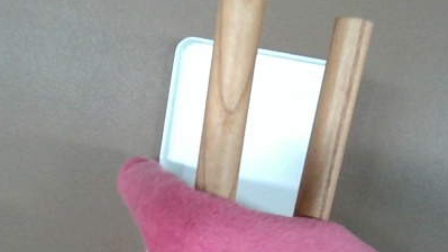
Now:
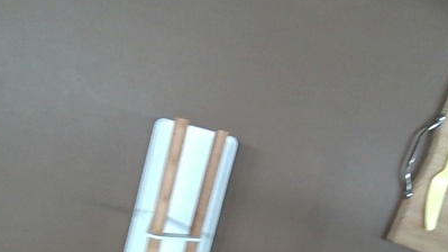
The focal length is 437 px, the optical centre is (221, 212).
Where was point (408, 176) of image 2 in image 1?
out of view
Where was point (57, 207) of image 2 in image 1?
[2, 235]
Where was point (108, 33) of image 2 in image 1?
out of view
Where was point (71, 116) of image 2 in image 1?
[4, 52]
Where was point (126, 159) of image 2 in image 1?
[123, 130]
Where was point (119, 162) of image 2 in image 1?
[110, 138]
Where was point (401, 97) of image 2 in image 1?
out of view
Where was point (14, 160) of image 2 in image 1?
out of view
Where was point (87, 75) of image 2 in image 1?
out of view
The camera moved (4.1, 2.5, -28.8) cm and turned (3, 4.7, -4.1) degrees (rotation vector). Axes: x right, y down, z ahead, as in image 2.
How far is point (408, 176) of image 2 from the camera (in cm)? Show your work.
Match in image 1: out of view, so can't triangulate
Depth ≈ 58.3 cm
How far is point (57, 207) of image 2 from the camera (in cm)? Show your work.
Match in image 1: (2, 235)
Lens distortion: small
With the camera's turn undone = (2, 235) rotated by (-3, -4.7, 4.1) degrees = (-48, 242)
Disparity in x = -48 − 57 = -105 px
Pixels from centre = -48 − 221 = -269 px
Depth = (focal length × move right − pixels from centre × move ahead) ÷ disparity = (437 × 4.1 − (-269) × (-28.8)) ÷ (-105) = (1791.7 − 7747.2) ÷ (-105) = -5955.5 ÷ (-105) = 56.7 cm
